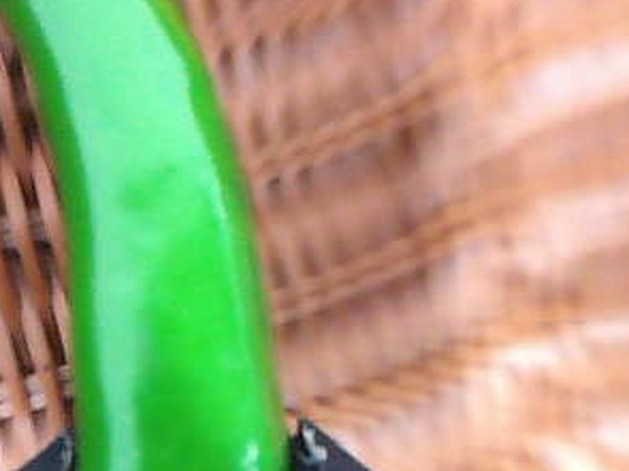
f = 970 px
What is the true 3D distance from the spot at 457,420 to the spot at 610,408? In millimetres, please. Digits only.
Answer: 25
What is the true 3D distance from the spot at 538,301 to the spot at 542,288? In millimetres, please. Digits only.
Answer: 3
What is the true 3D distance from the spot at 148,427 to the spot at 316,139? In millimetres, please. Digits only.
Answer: 75
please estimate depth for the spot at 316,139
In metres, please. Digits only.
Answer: 0.167
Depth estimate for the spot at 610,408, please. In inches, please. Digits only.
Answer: 6.7
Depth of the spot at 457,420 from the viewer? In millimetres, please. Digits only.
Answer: 171
